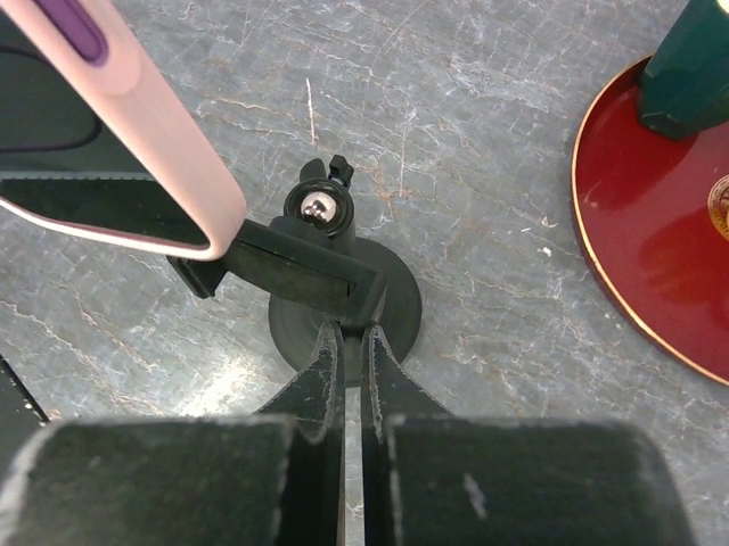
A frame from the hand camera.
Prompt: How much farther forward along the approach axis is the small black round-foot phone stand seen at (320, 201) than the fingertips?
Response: Approximately 55 millimeters.

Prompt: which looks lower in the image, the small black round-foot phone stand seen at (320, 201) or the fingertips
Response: The fingertips.

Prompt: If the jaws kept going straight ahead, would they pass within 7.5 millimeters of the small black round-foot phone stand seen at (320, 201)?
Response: nope

